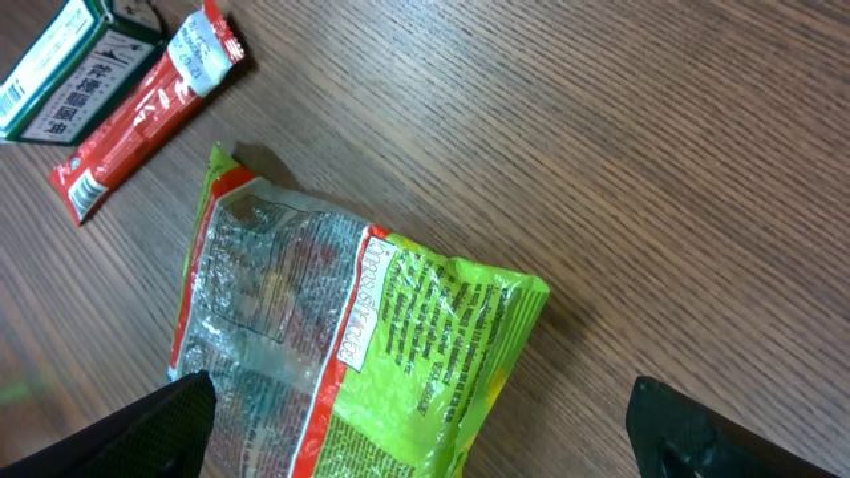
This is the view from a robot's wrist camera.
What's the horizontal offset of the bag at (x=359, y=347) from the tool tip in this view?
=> Close to 0.023 m left.
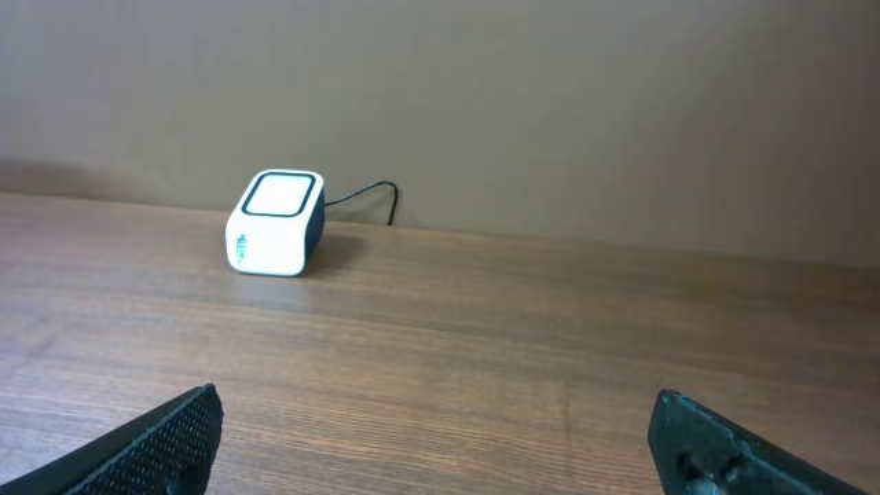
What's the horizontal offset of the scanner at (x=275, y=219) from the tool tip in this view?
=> Close to 0.178 m left.
